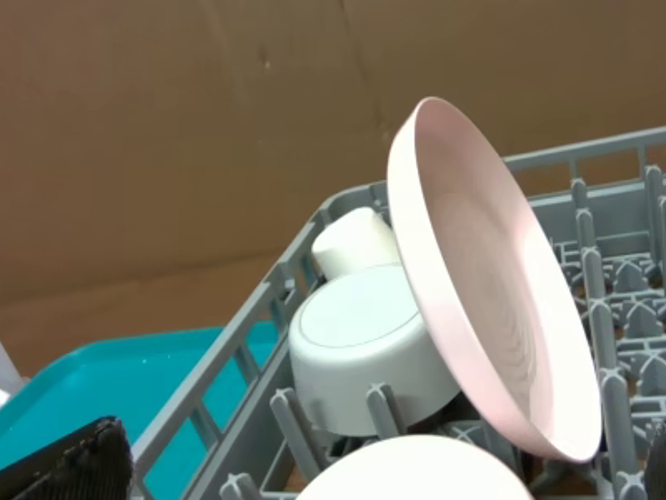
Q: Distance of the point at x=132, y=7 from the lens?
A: 615 millimetres or so.
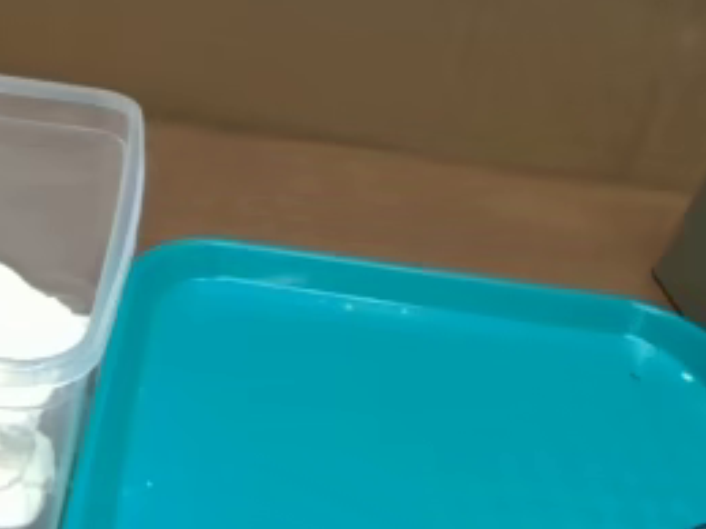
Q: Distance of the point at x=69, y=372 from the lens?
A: 206 millimetres or so.
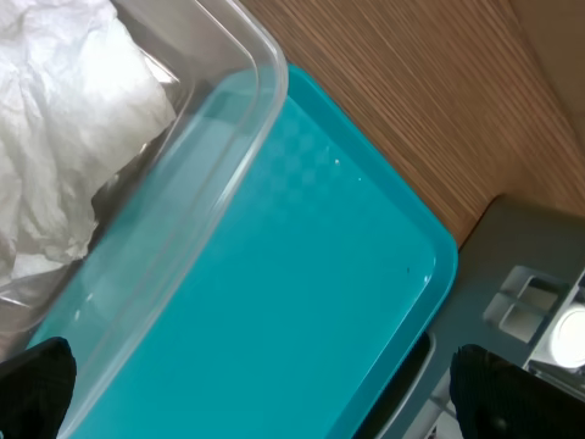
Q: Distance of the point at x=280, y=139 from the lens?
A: 278 millimetres or so.
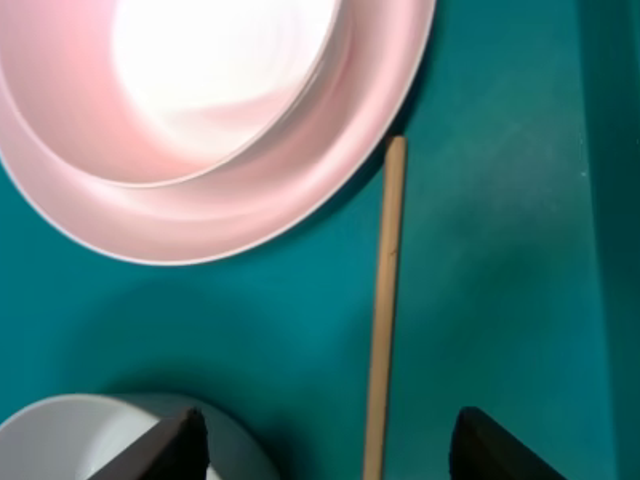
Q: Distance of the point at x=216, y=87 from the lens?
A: 200 millimetres or so.
